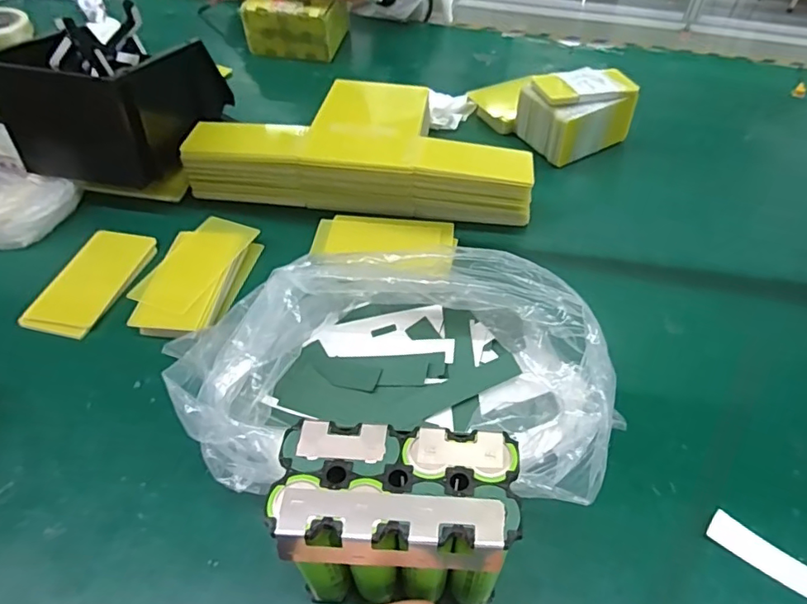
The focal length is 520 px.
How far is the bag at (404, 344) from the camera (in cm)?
43.2
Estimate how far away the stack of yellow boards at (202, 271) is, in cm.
56.5
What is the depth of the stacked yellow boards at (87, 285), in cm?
56.1
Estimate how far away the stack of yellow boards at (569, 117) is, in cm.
76.0
